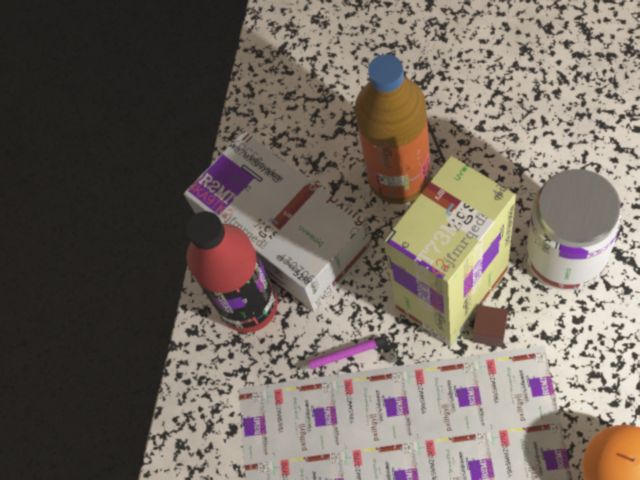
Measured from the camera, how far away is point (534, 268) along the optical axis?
97.1cm

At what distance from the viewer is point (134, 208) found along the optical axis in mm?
2164

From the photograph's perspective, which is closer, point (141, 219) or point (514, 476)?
point (514, 476)

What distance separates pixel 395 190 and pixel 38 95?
151.6 centimetres

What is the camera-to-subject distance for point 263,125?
3.601ft

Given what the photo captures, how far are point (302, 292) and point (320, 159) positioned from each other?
0.173 metres

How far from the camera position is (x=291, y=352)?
99.1 centimetres

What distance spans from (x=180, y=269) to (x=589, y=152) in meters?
1.209

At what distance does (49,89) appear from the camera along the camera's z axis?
231.6 centimetres

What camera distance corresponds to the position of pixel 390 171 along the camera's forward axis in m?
0.973

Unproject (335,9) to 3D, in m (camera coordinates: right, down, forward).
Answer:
(0.018, -0.262, 1.146)

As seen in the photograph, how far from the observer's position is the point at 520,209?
1019 millimetres

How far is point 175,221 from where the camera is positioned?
84.18 inches

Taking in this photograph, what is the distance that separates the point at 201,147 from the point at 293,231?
1.269 meters

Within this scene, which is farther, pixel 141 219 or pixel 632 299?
pixel 141 219

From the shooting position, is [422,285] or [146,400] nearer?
[422,285]

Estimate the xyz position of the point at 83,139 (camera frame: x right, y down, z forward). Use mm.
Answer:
(-527, -224, 2250)
